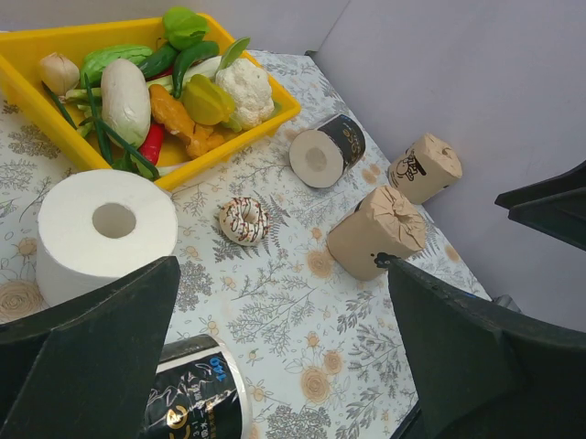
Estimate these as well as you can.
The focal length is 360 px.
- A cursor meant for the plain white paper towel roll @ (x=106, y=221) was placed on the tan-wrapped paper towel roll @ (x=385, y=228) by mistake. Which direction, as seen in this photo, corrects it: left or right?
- left
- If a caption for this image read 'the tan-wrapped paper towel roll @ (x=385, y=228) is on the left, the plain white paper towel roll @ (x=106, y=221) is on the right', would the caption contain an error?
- yes
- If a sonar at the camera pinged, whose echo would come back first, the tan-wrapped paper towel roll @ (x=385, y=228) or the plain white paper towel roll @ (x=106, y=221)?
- the plain white paper towel roll
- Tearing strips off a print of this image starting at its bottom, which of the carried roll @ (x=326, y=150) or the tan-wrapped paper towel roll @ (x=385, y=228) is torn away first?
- the tan-wrapped paper towel roll
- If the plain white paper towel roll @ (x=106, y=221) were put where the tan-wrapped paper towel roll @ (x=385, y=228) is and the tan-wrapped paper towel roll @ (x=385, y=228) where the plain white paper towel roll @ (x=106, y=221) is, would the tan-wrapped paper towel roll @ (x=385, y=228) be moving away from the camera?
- no
